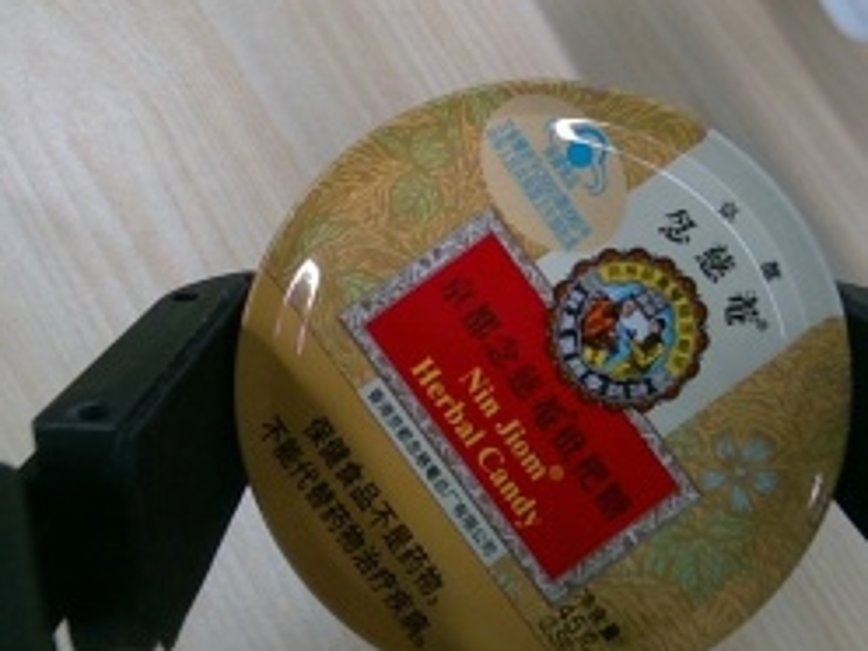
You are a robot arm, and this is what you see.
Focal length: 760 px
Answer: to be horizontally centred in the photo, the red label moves left.
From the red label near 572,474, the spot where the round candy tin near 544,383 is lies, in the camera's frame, 0.3 cm to the left, 0.9 cm up and 0.0 cm back.
